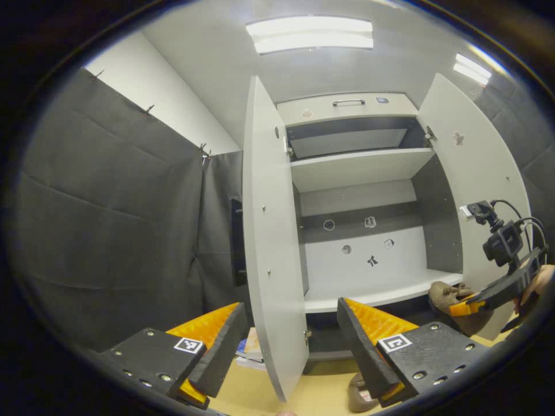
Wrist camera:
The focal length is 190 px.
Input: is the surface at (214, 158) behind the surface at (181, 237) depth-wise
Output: yep
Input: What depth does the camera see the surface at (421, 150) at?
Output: about 42 cm
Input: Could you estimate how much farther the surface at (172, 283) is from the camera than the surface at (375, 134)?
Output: about 25 cm
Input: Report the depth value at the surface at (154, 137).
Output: about 97 cm
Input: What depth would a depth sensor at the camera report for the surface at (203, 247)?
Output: about 113 cm
